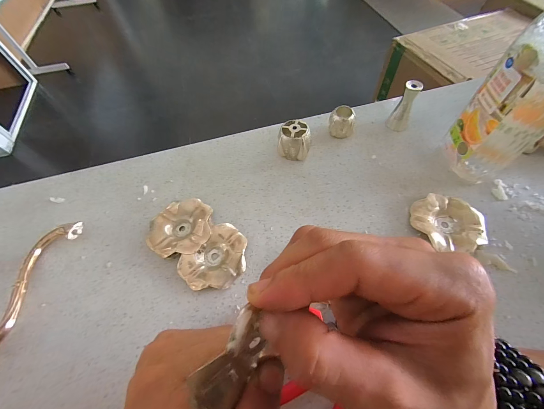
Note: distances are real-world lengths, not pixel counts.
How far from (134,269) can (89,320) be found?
0.054 metres

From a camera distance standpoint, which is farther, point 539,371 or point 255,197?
point 255,197

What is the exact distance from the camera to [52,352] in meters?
0.208

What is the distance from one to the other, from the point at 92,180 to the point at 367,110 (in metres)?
0.381

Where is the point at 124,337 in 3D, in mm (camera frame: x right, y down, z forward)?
(-128, 116, 211)

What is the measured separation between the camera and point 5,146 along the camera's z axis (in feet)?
5.278

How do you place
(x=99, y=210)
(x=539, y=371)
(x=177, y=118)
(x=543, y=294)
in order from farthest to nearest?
1. (x=177, y=118)
2. (x=99, y=210)
3. (x=543, y=294)
4. (x=539, y=371)

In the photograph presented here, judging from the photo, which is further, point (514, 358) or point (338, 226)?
point (338, 226)

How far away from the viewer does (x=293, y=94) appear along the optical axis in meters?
1.661

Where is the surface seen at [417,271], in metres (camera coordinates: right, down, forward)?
(0.052, 0.024, 0.087)

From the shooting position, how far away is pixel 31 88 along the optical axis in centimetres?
197.1

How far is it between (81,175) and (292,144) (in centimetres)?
27.6

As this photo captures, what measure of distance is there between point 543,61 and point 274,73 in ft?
6.877

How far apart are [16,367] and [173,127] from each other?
1659 mm

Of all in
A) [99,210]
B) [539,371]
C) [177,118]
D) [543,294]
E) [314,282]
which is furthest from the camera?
[177,118]

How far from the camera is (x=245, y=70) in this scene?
2038 millimetres

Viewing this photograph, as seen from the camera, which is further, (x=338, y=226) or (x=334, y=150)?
(x=334, y=150)

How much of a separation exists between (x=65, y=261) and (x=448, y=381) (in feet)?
1.067

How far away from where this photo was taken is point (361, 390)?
0.082 meters

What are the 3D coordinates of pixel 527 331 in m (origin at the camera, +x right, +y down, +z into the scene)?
(0.207, 0.103, 0.197)

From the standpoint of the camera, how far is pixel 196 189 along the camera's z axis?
292 millimetres

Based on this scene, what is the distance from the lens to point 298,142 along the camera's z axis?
0.280 m

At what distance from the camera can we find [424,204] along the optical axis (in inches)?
9.91
